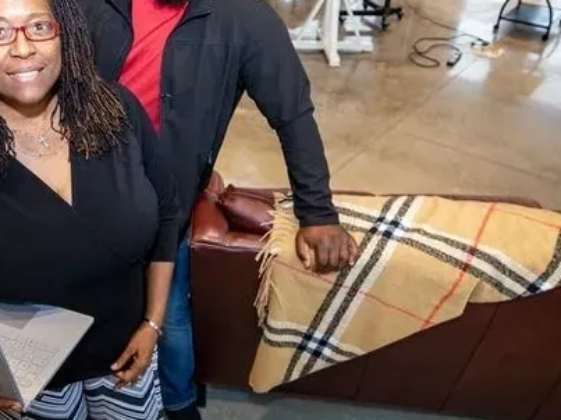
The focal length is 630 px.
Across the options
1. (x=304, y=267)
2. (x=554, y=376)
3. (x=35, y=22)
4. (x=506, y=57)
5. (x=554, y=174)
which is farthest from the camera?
(x=506, y=57)

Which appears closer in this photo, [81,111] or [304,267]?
[81,111]

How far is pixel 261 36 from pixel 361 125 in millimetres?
2515

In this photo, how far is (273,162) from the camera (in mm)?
3640

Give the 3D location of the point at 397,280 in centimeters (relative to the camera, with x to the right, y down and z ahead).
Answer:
(29, 18, 176)

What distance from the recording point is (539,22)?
5817 mm

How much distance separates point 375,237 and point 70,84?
934mm

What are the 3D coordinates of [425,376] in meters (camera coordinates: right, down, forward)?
(0.42, 0.51, 2.13)

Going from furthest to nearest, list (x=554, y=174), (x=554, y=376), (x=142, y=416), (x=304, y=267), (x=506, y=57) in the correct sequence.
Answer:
(x=506, y=57), (x=554, y=174), (x=554, y=376), (x=304, y=267), (x=142, y=416)

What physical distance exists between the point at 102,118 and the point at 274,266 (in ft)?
2.46

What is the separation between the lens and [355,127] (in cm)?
404

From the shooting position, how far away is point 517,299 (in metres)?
1.81

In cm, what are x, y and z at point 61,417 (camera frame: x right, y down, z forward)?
(-48, 45, 134)

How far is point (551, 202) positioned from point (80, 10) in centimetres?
300

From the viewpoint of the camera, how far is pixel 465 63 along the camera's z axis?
5030 millimetres

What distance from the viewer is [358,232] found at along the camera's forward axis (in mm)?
1742

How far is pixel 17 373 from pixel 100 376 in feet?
1.01

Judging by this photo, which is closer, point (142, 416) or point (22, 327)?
point (22, 327)

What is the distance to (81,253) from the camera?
113cm

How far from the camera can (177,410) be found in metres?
2.03

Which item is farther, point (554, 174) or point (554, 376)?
point (554, 174)

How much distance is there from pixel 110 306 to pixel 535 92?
4128 mm

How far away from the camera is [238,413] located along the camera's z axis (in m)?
2.24
